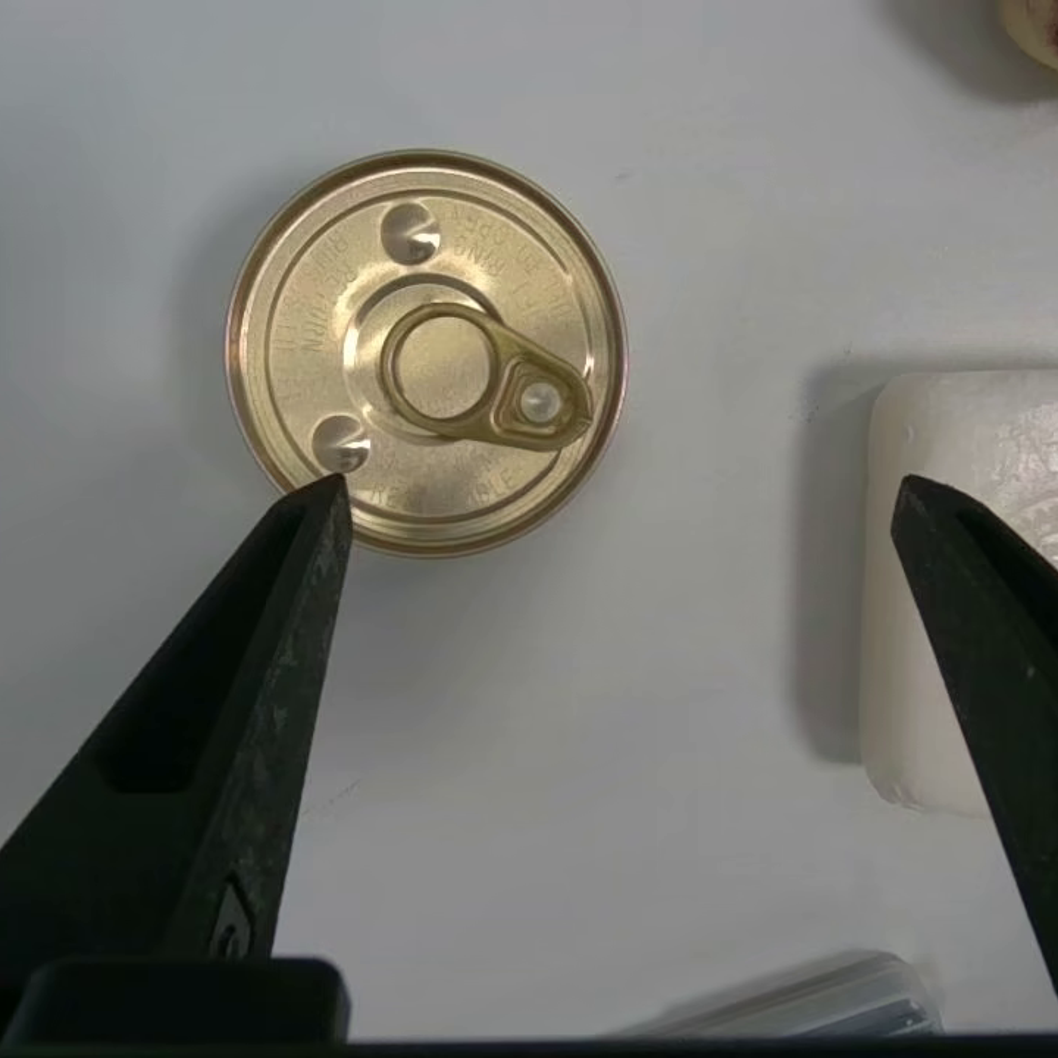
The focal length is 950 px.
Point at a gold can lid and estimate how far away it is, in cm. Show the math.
Position in the image: (426, 332)
Edges: (261, 238), (597, 462)
Size in the image = √((597 - 261)² + (462 - 238)²) = 404 px
Actual size ≈ 6.7 cm
Distance from the camera = focal length × actual size / size in the image = 950 × 6.7 / 404 = 15.8 cm
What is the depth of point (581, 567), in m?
0.200
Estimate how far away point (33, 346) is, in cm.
19.4
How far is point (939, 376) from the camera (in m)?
0.171
